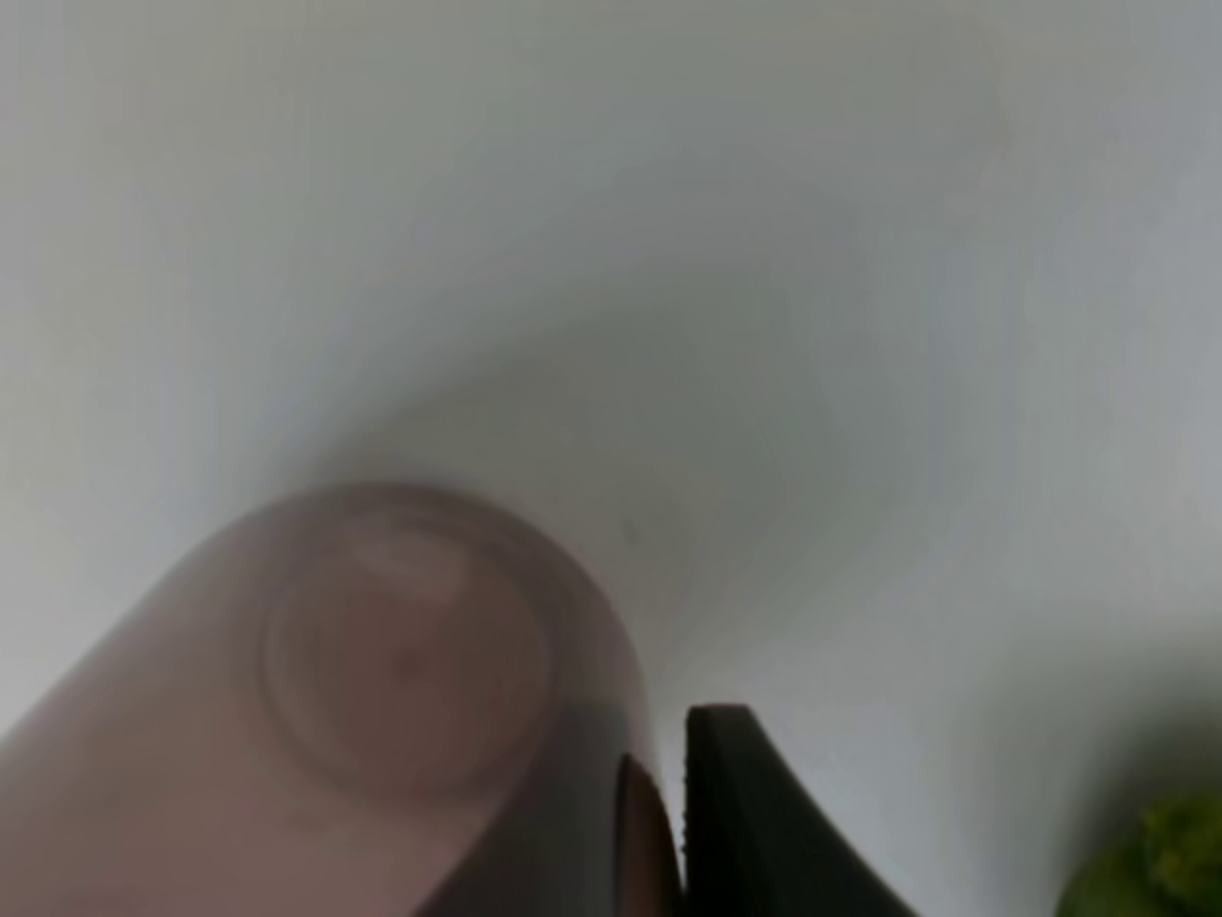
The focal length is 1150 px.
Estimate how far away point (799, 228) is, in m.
0.14
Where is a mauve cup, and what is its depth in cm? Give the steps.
Position in the image: (371, 707)
Endpoints: (46, 701), (642, 701)
Span in the image = 642 - 46 = 596 px
Actual span: about 8.5 cm
Distance = focal length * actual span / span in the image = 1150 * 8.5 / 596 = 16.4 cm
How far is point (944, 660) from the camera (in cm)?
15.2
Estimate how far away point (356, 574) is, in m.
0.16
